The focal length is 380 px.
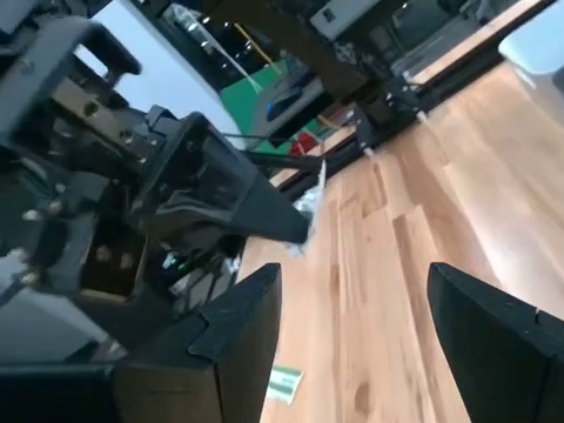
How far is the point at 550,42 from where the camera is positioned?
42.4cm

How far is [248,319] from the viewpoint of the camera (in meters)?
0.07

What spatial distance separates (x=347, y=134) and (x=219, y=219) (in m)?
0.63

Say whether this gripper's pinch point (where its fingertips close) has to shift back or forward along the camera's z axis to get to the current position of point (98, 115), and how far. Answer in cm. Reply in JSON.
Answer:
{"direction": "forward", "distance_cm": 6.0}

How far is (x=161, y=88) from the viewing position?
342.3cm

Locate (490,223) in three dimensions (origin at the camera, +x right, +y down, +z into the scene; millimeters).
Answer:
(215, 13, 369)

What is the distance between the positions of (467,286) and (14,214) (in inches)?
8.94

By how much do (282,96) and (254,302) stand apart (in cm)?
105.4

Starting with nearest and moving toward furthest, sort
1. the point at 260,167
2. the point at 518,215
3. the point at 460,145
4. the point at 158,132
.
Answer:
the point at 158,132 < the point at 518,215 < the point at 460,145 < the point at 260,167

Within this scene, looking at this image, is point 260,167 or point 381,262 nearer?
point 381,262

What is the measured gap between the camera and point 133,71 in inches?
7.08

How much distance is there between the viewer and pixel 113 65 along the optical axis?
6.92 inches

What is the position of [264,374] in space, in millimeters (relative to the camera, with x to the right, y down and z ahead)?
(-4, 38, 88)

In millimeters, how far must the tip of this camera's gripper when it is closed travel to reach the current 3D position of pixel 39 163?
135

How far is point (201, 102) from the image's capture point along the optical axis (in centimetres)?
354.4

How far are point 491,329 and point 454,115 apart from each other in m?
0.56

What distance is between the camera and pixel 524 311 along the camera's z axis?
0.07m

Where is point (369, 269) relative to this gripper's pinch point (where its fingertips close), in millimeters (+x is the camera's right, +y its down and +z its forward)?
(85, 53, 350)

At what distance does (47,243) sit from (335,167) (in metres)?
0.56

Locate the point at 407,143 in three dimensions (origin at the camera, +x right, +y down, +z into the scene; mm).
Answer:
(205, -110, 601)

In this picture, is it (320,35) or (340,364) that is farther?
(320,35)

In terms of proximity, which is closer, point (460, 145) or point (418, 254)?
point (418, 254)

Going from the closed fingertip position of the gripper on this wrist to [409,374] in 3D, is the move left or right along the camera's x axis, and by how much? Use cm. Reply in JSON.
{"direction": "right", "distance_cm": 9.0}

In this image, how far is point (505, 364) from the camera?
0.213 feet

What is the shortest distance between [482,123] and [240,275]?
0.47m

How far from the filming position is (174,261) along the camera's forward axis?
934mm

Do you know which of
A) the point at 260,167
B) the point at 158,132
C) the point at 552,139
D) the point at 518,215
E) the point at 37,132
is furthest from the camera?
the point at 260,167
